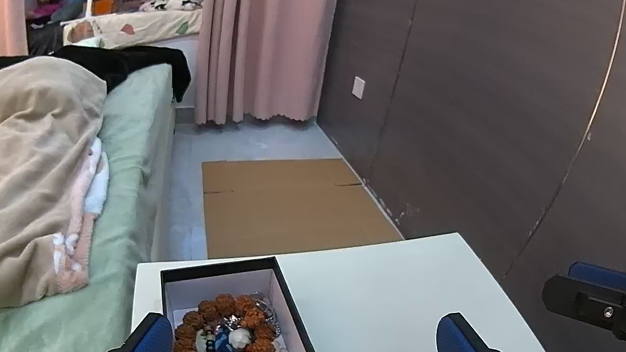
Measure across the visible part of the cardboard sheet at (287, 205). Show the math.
Real span ≈ 67.0 cm
Edge pixels: (204, 210), (373, 200)
Apparent span = sqrt((373 - 204)^2 + (210 - 200)^2) = 169 px
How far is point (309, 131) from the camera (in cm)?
175.7
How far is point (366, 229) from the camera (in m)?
1.13
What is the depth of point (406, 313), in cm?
32.1
